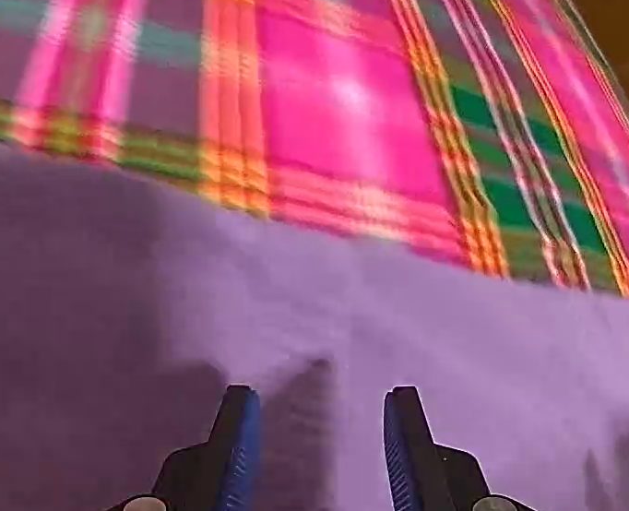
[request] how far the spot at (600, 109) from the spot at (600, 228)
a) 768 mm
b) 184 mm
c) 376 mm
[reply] b) 184 mm
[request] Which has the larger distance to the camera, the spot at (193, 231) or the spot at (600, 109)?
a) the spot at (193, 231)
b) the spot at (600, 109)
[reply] b) the spot at (600, 109)
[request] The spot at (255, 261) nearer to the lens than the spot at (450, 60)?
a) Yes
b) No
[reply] a) Yes
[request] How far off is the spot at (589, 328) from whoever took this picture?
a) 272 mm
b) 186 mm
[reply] a) 272 mm
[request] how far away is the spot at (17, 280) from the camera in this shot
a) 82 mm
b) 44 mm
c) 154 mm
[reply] c) 154 mm
